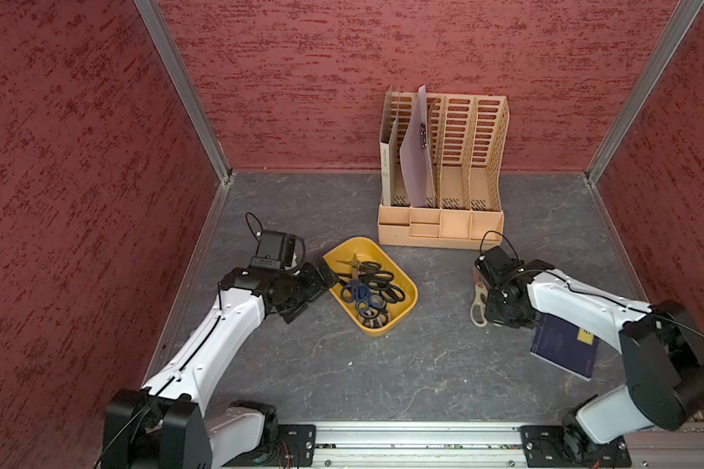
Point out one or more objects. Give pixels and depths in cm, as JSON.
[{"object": "lilac folder in organizer", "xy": [420, 185], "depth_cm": 109.9}, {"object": "beige folder in organizer", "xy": [387, 184], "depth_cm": 96.2}]
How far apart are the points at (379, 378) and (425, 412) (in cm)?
11.8
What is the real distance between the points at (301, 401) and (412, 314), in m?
0.308
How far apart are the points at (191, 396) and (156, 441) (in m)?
0.077
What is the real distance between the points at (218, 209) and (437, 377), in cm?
79.8
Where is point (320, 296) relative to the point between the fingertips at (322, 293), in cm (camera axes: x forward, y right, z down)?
-9.4, 1.3, -1.5
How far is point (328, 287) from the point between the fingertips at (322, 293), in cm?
9.8
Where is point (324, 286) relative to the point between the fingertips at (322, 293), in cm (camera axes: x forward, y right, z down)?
-9.7, 2.1, -3.4
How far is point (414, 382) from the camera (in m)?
0.835
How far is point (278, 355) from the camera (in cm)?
87.0
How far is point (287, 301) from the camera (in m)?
0.710
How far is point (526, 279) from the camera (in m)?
0.644
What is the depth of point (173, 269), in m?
1.005
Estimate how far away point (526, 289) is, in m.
0.642
